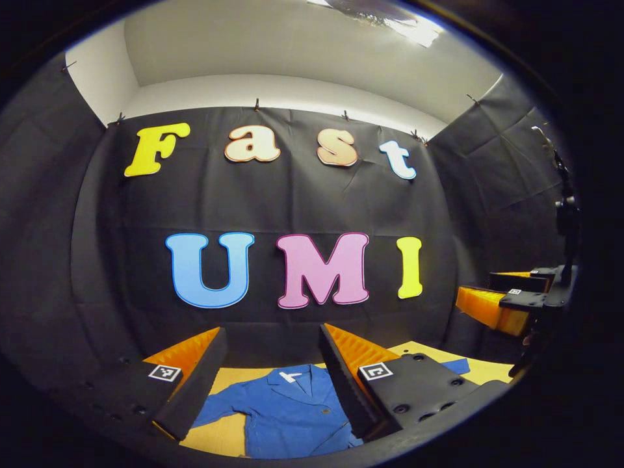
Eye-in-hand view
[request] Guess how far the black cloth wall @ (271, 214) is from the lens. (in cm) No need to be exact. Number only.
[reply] 79
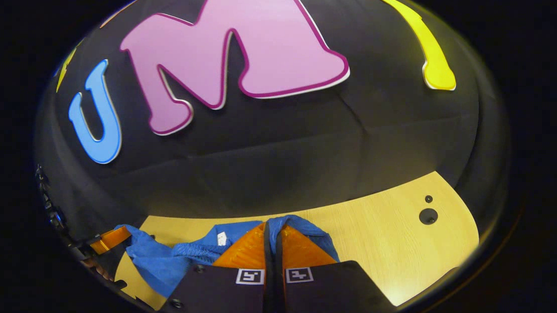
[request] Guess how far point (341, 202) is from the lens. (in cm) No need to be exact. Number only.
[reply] 38
